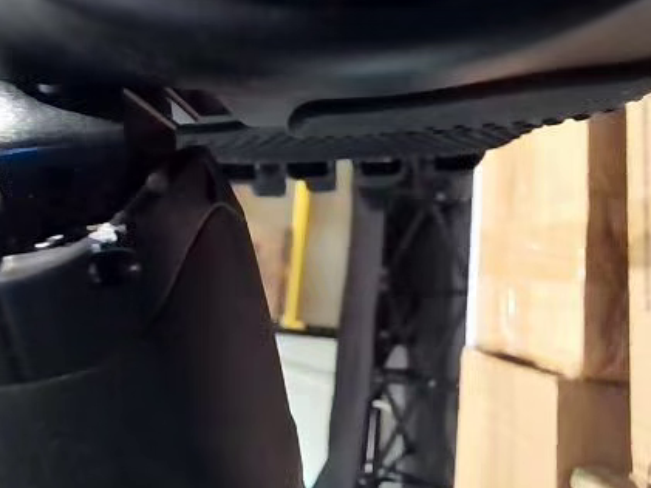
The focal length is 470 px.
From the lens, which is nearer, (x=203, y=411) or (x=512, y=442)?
(x=203, y=411)

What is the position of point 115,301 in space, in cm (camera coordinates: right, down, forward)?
(-2.3, 0.6, 5.1)

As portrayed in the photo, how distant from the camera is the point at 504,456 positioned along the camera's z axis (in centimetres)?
39.3

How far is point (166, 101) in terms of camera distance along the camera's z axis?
0.07m

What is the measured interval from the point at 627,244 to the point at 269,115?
34.0 centimetres

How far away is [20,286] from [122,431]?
0.80 inches

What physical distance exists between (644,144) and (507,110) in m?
0.29

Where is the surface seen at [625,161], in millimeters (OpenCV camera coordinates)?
(205, -57, 332)

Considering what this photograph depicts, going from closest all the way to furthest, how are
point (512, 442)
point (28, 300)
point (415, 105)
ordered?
1. point (28, 300)
2. point (415, 105)
3. point (512, 442)

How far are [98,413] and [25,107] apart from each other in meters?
0.04

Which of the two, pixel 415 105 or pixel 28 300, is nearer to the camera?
pixel 28 300

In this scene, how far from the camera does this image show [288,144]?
94 mm

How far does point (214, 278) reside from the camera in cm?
6.5

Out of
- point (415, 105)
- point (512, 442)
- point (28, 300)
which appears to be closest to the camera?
point (28, 300)

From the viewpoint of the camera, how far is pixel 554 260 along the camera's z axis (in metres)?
0.36

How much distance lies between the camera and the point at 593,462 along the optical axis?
332 millimetres

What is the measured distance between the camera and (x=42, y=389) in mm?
50

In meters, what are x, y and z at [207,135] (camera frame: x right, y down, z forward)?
(-0.022, -0.020, 0.084)

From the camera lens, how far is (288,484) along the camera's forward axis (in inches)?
3.26

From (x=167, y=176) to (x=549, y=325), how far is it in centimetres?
36.3

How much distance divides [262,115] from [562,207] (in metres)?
0.34

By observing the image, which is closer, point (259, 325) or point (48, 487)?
point (48, 487)

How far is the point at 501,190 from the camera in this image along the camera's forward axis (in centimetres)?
43.5
